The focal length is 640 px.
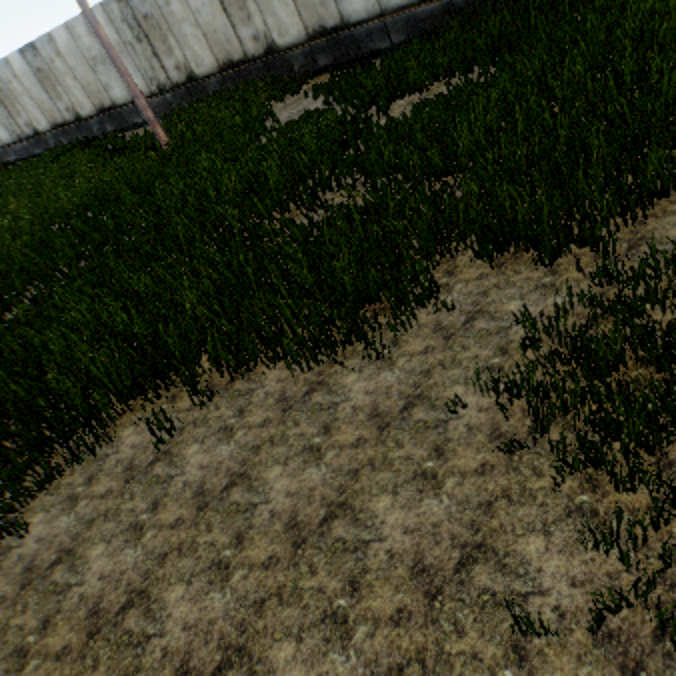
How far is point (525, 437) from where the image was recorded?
12.6ft

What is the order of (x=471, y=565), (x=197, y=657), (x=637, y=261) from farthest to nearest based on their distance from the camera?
(x=637, y=261) → (x=197, y=657) → (x=471, y=565)

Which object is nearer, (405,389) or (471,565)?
(471,565)

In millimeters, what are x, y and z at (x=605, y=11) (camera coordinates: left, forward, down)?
(-3960, 9251, -4821)

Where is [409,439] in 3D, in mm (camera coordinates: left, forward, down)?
(-486, 4266, 682)

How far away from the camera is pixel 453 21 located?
534 inches

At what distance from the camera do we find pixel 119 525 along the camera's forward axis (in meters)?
4.87

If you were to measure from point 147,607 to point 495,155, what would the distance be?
5.38 metres

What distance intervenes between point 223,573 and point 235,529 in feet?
1.10

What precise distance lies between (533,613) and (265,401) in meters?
2.99

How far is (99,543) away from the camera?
4.80 meters

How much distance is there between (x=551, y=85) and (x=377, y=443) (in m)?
5.85

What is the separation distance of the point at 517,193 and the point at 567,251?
2.62ft

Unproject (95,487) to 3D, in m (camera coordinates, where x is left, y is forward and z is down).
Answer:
(2.00, 5.44, 1.24)

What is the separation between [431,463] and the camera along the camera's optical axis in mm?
3999

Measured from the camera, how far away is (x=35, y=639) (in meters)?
4.27

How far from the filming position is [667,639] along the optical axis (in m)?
2.59

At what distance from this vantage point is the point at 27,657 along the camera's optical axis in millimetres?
4168

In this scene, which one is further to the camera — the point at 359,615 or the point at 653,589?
the point at 359,615

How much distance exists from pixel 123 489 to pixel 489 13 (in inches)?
458

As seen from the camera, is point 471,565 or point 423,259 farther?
point 423,259

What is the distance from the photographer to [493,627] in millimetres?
2970

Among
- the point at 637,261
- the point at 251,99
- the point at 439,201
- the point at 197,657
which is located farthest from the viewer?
the point at 251,99
